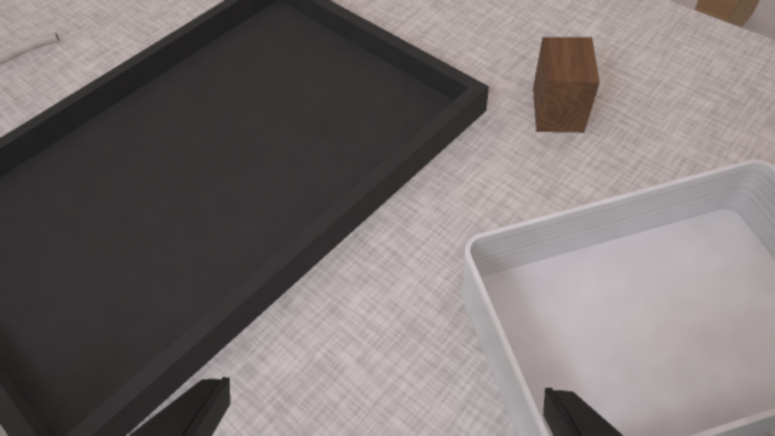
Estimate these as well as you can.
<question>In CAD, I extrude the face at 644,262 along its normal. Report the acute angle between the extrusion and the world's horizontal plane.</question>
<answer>90 deg</answer>
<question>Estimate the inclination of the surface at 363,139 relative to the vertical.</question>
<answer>90 deg</answer>
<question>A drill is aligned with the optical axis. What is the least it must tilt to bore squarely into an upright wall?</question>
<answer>55 deg</answer>
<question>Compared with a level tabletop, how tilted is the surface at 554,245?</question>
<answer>90 deg</answer>
